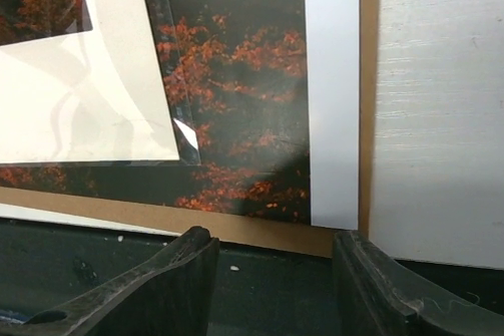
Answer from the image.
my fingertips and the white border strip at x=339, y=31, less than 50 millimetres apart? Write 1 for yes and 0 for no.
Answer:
0
